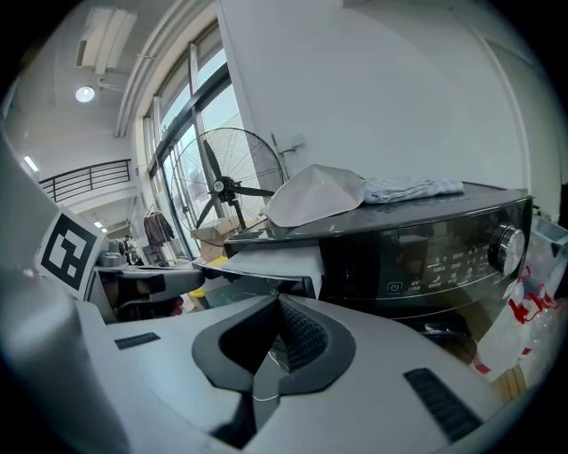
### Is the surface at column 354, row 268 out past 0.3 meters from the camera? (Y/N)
N

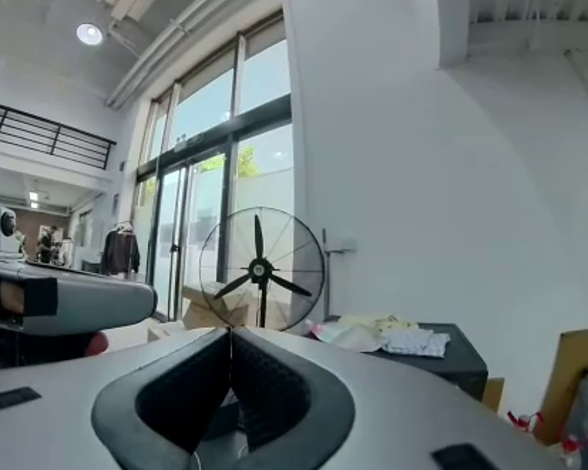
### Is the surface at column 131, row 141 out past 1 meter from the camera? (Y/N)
Y

